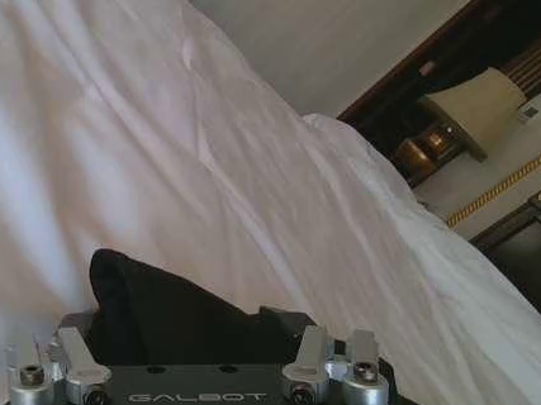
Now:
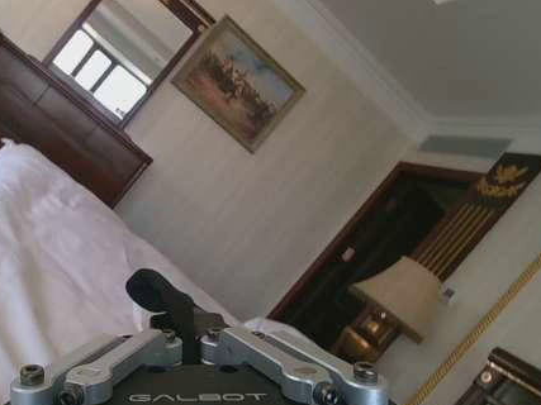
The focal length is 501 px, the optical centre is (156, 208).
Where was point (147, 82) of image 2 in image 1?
out of view
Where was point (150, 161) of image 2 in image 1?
out of view
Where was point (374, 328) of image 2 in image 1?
[436, 142]
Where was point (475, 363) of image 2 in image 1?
[537, 183]
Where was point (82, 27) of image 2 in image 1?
out of view
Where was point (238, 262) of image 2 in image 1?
[305, 67]
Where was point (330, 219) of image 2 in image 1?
[416, 26]
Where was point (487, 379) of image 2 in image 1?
out of view
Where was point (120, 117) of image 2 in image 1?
out of view
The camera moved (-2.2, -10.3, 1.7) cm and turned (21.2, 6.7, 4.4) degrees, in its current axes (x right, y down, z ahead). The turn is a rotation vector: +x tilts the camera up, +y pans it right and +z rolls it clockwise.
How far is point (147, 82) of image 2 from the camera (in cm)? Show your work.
In image 1: out of view, so can't triangulate
Depth by eye ≈ 339.9 cm
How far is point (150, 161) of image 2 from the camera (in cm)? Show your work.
In image 1: out of view, so can't triangulate
Depth by eye ≈ 305.9 cm
